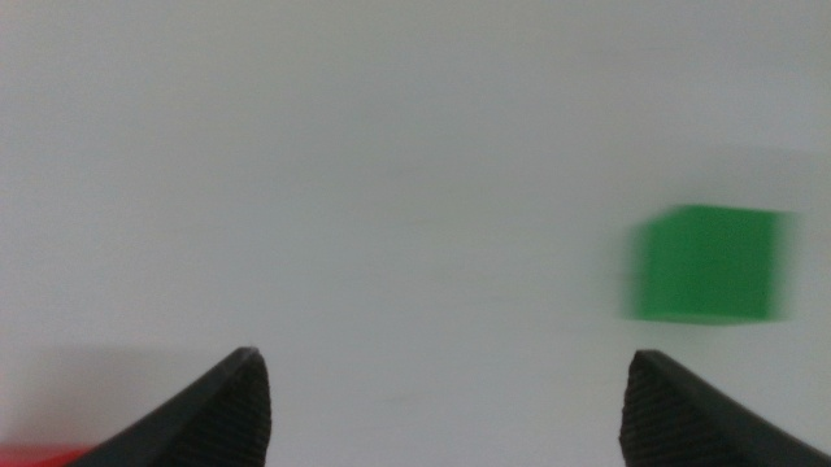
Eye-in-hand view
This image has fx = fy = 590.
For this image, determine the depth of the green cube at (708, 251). about 26.8 cm
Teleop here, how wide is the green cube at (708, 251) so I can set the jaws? about 6.5 cm
